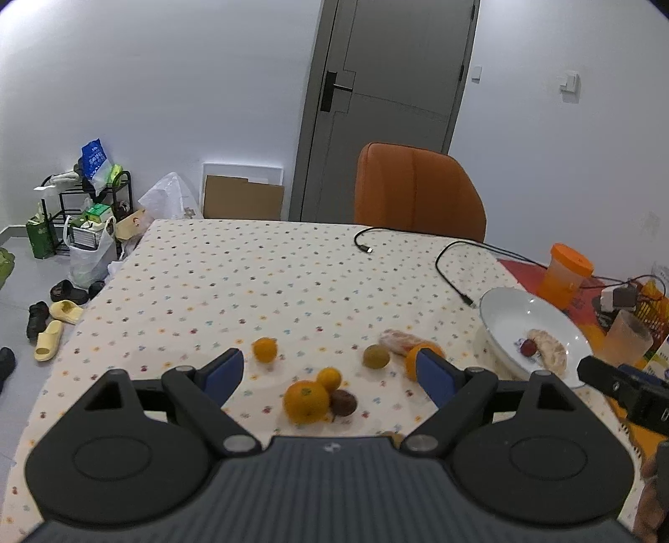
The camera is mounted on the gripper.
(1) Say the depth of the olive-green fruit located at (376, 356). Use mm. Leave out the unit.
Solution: 309
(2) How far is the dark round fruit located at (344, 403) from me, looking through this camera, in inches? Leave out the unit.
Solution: 10.0
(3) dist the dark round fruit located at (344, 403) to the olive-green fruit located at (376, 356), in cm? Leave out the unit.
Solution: 7.1
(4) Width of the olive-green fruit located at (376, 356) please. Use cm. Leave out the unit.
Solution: 2.9
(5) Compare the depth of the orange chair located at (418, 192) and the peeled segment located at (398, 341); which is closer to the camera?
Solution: peeled segment
